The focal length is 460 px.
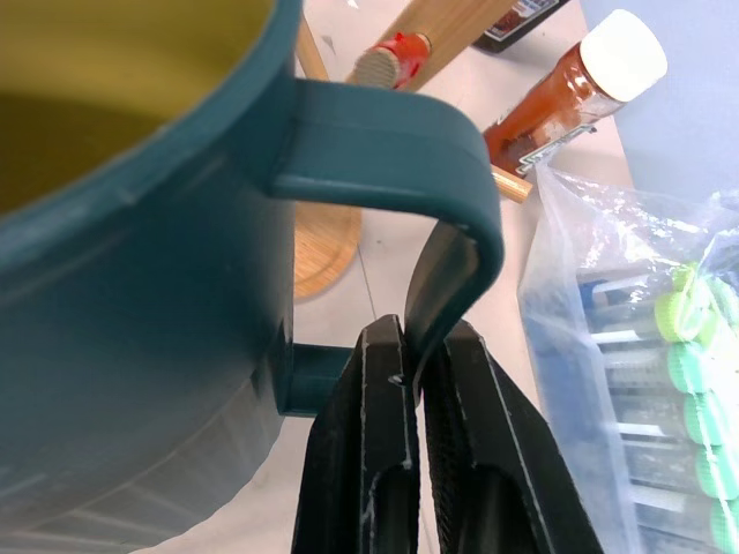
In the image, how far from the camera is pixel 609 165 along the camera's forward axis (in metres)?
0.463

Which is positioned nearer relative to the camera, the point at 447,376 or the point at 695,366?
the point at 447,376

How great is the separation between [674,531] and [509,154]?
26.7 cm

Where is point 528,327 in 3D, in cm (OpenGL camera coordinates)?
(13.0, -4.0, -35.7)

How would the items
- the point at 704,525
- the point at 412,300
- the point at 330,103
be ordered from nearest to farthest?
the point at 330,103 < the point at 412,300 < the point at 704,525

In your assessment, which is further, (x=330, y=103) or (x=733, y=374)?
(x=733, y=374)

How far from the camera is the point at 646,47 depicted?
252mm

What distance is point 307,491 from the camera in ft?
0.193

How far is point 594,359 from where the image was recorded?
1.022 ft

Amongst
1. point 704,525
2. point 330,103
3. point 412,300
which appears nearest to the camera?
point 330,103

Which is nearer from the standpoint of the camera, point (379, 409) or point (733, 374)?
point (379, 409)

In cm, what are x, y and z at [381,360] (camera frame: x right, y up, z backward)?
(0.3, -1.4, -7.4)

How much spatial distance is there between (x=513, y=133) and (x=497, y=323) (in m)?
0.140

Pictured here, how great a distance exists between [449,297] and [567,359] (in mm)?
300

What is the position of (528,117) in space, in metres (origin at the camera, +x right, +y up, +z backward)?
(0.109, 0.106, -0.300)

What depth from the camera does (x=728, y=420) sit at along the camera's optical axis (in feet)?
0.883

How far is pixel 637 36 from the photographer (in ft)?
0.820

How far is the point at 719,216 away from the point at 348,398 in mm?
350

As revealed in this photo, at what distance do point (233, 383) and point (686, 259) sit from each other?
33.9 cm

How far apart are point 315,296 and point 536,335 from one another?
7.09 inches

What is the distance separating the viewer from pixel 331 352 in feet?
0.377

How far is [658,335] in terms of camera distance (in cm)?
29.0

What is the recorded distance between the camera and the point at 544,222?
0.328 m
